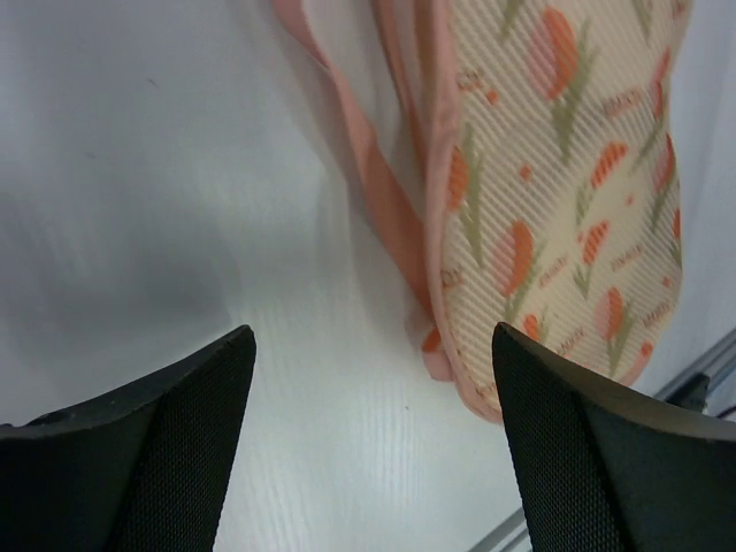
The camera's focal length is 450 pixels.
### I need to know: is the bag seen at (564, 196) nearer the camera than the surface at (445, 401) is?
yes

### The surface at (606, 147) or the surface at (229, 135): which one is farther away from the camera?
the surface at (606, 147)

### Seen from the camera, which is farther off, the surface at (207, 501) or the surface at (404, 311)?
the surface at (404, 311)

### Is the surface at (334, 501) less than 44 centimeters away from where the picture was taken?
yes

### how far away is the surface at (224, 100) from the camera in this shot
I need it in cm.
about 13.9 centimeters

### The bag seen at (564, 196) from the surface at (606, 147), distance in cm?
about 2.7 centimeters

